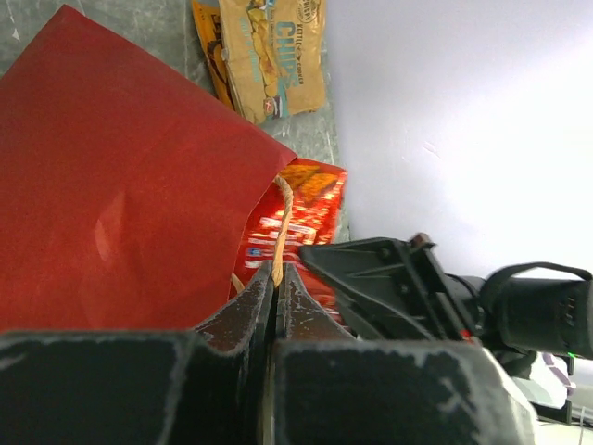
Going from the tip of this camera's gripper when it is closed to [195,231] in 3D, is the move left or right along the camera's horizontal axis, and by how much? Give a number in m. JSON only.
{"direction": "left", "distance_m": 0.056}

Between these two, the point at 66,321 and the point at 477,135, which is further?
the point at 477,135

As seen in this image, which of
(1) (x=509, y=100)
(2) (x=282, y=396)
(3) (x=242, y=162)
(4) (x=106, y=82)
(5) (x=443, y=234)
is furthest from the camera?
(5) (x=443, y=234)

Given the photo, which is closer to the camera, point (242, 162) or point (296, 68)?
point (242, 162)

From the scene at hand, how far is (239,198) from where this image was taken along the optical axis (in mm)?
204

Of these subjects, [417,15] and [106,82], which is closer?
[106,82]

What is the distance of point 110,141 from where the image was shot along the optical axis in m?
0.241

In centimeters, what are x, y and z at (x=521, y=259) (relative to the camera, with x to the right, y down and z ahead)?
(47.0, 7.1, 75.0)

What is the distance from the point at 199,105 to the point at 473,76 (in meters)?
0.635

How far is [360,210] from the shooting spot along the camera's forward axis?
3.053 feet

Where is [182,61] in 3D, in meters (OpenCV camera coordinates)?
(-0.162, -0.235, 0.518)

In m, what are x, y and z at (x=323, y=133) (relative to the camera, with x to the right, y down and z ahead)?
(0.063, -0.205, 0.810)

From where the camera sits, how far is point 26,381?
31 mm

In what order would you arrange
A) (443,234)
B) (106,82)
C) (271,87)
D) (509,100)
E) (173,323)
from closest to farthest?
(173,323) < (106,82) < (271,87) < (509,100) < (443,234)

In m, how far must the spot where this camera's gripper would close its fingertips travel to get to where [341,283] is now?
0.089

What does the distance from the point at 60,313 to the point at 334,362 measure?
21.8 centimetres

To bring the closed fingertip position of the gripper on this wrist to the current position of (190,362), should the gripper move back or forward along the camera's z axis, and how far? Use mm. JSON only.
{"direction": "back", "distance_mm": 111}

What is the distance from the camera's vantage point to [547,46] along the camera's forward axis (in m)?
0.616

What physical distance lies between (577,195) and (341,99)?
0.521m

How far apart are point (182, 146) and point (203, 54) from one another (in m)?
0.383

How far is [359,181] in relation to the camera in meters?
0.906

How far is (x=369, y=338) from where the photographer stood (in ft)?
0.816

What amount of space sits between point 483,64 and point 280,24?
1.269ft

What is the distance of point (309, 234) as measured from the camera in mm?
256

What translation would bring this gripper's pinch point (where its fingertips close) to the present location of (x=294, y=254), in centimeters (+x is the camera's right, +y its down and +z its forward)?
(-0.2, 0.1, 9.5)

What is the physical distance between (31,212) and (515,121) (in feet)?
2.485

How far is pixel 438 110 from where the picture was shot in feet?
2.458
